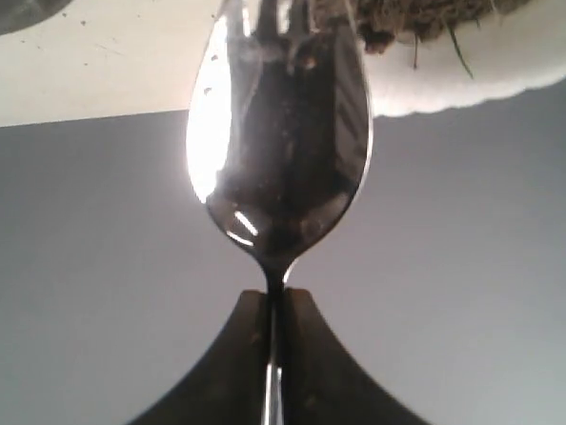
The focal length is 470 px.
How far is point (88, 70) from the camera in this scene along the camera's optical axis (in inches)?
12.96

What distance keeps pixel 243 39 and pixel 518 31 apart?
125 mm

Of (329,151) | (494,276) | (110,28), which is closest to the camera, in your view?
(329,151)

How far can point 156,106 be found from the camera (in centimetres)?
41.6

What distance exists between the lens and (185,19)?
0.269 metres

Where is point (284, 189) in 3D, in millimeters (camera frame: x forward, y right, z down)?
(107, 0, -5)

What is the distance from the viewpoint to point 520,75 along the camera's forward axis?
0.594 feet

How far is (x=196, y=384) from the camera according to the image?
76 millimetres

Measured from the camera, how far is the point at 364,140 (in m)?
0.108

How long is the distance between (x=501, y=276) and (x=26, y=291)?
0.724 meters

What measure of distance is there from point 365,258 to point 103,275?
15.97 inches

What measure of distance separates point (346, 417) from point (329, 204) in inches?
2.03

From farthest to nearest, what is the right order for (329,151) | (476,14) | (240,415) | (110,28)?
(110,28), (476,14), (329,151), (240,415)

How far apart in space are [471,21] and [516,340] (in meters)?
0.650

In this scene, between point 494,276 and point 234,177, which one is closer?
point 234,177

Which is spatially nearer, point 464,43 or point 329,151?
point 329,151

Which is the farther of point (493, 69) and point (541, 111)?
point (541, 111)

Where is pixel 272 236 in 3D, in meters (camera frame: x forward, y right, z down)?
(0.109, -0.003, 0.006)

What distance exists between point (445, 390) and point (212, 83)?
0.709m

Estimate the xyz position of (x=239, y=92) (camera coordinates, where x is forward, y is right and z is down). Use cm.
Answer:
(10.3, -1.0, -2.6)

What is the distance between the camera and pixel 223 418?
66mm

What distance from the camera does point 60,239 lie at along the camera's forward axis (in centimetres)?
73.4

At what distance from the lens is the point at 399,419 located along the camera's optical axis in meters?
0.066
